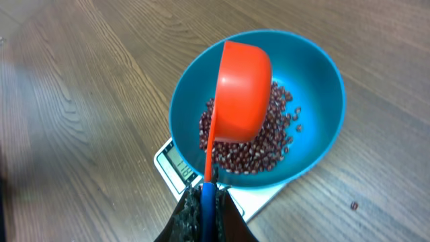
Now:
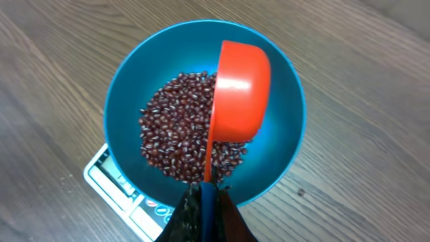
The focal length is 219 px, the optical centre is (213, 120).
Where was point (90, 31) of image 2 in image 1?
[173, 51]
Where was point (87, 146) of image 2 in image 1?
[159, 138]
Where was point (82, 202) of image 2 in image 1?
[150, 182]
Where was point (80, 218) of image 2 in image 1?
[146, 195]
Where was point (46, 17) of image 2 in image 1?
[145, 42]
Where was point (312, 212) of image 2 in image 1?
[367, 230]
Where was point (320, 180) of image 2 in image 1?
[379, 196]
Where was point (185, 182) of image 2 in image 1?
[228, 171]
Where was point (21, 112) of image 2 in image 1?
[120, 110]
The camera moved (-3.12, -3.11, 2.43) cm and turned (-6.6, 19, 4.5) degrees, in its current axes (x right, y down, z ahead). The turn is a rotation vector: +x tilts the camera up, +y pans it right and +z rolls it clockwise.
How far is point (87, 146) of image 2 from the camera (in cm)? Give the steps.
Match in image 1: (159, 138)
Lens distortion: small
Corrected for the turn = (159, 138) rotated by (6.6, -19, -4.5) degrees = (73, 121)
Shift in y = 121 - 146 = -25 px
Pixels from centre = 121 - 120 = 1 px
Depth = (focal length * move down - pixels from centre * move ahead) / shift = (219 * (-3.11) - 1 * 2.43) / (-25) = (-681.09 - 2.43) / (-25) = -683.52 / (-25) = 27.3 cm
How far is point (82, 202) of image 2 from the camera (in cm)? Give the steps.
Match in image 1: (150, 182)
Lens distortion: small
Corrected for the turn = (150, 182) rotated by (6.6, -19, -4.5) degrees = (68, 172)
Shift in y = 172 - 202 = -30 px
Pixels from centre = 172 - 120 = 52 px
Depth = (focal length * move down - pixels from centre * move ahead) / shift = (219 * (-3.11) - 52 * 2.43) / (-30) = (-681.09 - 126.36) / (-30) = -807.45 / (-30) = 26.9 cm
